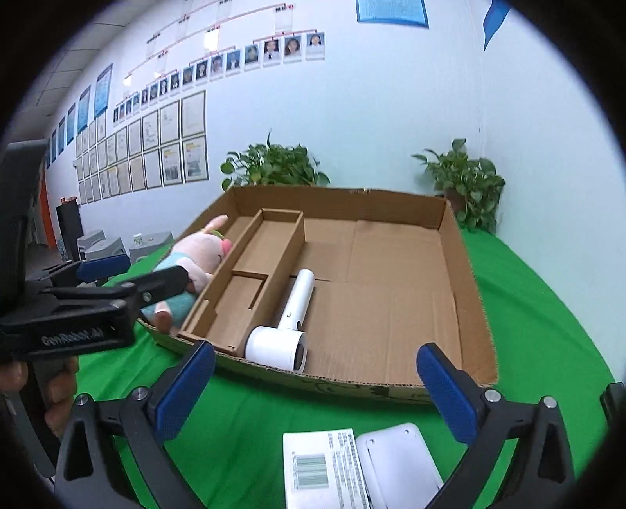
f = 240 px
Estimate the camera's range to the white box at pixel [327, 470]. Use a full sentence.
In this image, the depth of the white box at pixel [327, 470] is roughly 0.134 m.

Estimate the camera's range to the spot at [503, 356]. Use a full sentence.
In this image, the depth of the spot at [503, 356] is roughly 0.254 m.

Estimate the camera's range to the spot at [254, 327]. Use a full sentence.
In this image, the depth of the spot at [254, 327] is roughly 0.251 m.

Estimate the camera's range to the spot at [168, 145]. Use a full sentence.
In this image, the depth of the spot at [168, 145] is roughly 1.301 m.

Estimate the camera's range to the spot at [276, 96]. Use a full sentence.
In this image, the depth of the spot at [276, 96] is roughly 1.035 m.

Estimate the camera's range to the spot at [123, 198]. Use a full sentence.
In this image, the depth of the spot at [123, 198] is roughly 1.605 m.

